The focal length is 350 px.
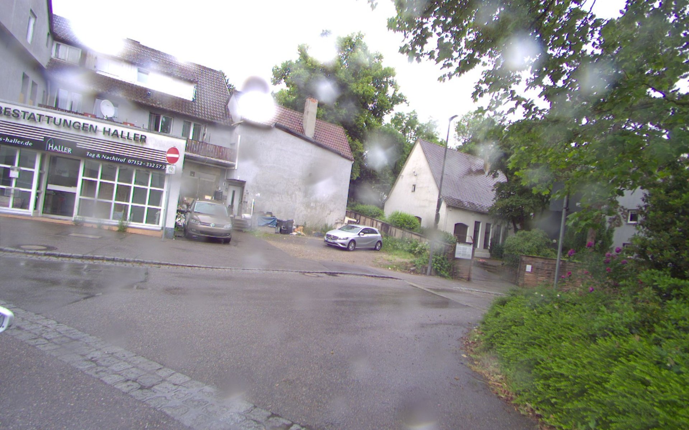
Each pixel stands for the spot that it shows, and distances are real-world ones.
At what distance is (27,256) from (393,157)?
187 ft

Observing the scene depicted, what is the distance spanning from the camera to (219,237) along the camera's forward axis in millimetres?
14767

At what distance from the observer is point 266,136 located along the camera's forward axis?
2532 cm

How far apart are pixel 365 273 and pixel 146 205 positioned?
28.2ft

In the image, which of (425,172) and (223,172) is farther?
(425,172)

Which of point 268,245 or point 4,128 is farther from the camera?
point 268,245

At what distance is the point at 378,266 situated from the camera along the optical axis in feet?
57.1

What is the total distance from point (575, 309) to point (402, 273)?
12.3 metres

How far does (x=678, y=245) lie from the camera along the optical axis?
407 cm

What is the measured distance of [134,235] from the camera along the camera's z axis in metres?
12.9

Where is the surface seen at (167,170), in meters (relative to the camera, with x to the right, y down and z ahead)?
(-6.27, -1.85, 12.40)

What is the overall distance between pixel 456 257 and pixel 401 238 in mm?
5009

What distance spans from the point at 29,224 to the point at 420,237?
59.9 feet

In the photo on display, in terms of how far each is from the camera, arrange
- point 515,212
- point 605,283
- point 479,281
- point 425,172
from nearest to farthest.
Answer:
1. point 605,283
2. point 479,281
3. point 515,212
4. point 425,172

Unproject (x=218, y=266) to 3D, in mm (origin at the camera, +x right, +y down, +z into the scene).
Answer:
(-3568, 1120, 9932)

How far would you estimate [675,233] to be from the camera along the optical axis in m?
4.02

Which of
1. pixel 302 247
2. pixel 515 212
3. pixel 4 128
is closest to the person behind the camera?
pixel 4 128

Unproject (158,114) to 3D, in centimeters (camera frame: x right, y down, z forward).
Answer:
(-1203, -686, 2277)

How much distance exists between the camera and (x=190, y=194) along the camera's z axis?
24047 mm

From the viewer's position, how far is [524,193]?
97.4 ft

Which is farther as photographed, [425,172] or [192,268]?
[425,172]

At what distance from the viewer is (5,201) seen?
39.5ft

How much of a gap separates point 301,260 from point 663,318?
12142 mm
